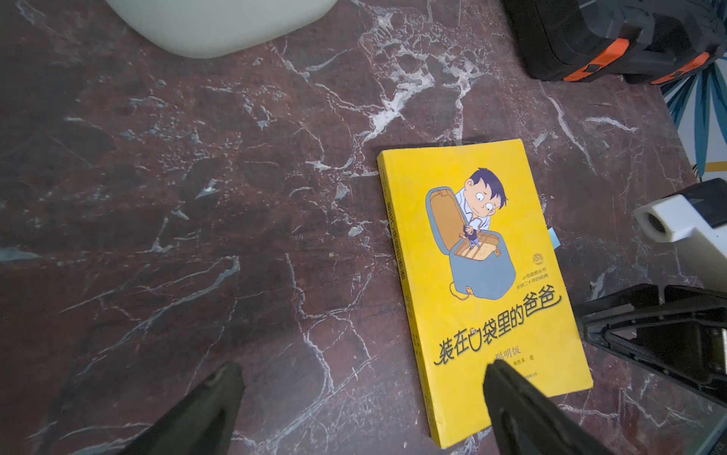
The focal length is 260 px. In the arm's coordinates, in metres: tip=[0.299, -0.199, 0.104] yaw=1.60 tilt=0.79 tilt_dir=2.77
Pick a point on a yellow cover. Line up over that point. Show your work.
Yellow cover: at (485, 297)
Where the gripper would land: (315, 336)
Gap right in the image ≈ 0.135 m
Gap up in the image ≈ 0.023 m
Image right, in the arm's axes = (cos(yaw), sin(yaw)) = (cos(1.60), sin(1.60)) = (-0.029, 1.000)
Image up, in the arm's axes = (-sin(yaw), cos(yaw)) = (-1.000, -0.029)
Move = gap right × image right + gap up × image up = 0.135 × (-0.029, 1.000) + 0.023 × (-1.000, -0.029) = (-0.027, 0.134) m
Goal = tip + move = (0.299, -0.199) + (-0.027, 0.134) = (0.272, -0.065) m
Distance to move = √((-0.027)² + 0.134²) = 0.137 m
Lined up to begin with (within 0.02 m)? 0.137 ≥ 0.02, so no
